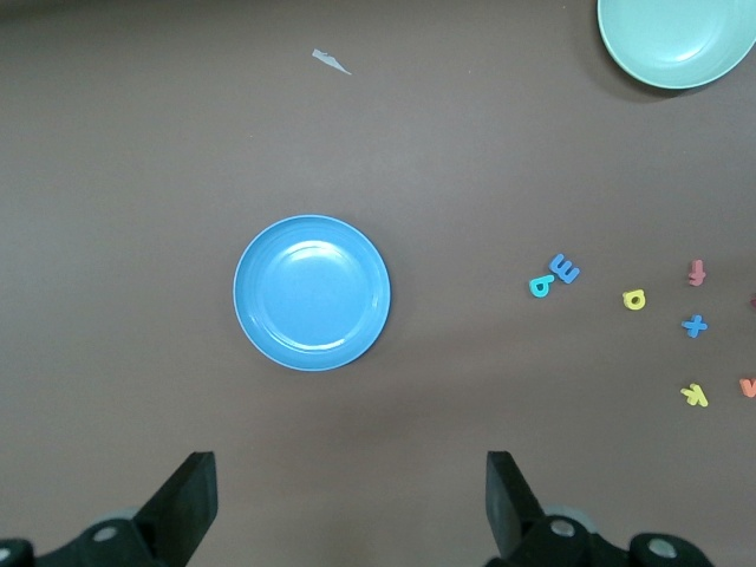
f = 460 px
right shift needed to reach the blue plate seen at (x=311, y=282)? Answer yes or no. no
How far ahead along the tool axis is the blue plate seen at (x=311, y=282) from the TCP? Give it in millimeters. About 433 millimeters.
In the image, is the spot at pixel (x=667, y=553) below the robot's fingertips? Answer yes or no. Yes.
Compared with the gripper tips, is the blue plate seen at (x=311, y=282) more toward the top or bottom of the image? Top.
